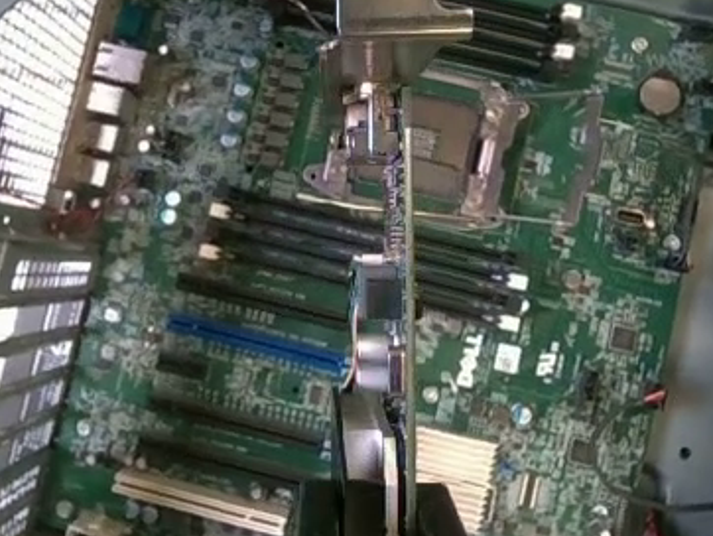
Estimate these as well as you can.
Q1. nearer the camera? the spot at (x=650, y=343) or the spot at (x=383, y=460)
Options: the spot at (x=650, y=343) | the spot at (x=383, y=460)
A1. the spot at (x=383, y=460)

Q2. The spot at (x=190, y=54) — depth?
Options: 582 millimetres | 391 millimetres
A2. 391 millimetres

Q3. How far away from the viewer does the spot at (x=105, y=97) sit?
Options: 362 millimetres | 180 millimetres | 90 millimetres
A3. 362 millimetres

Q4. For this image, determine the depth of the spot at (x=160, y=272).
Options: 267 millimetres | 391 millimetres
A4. 391 millimetres

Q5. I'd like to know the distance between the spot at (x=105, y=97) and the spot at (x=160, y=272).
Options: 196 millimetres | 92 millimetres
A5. 92 millimetres

